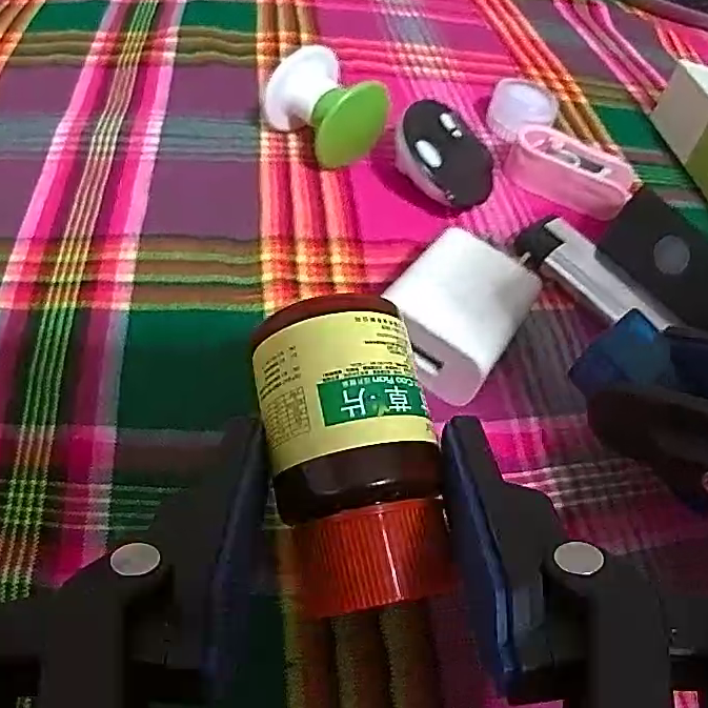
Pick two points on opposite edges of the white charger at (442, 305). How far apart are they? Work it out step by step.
True size ≈ 3.2 cm
Edges: (398, 277), (506, 346)
Size in the image = √((506 - 398)² + (346 - 277)²) = 128 px
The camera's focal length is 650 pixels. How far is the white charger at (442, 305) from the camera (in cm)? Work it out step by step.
Distance from the camera = focal length · true size / size in the image = 650 · 3.2 / 128 = 16.2 cm
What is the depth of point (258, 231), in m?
0.20
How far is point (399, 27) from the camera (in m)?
0.31
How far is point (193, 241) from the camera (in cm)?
18.8
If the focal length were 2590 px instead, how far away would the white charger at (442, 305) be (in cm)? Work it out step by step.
Distance from the camera = focal length · true size / size in the image = 2590 · 3.2 / 128 = 64.8 cm
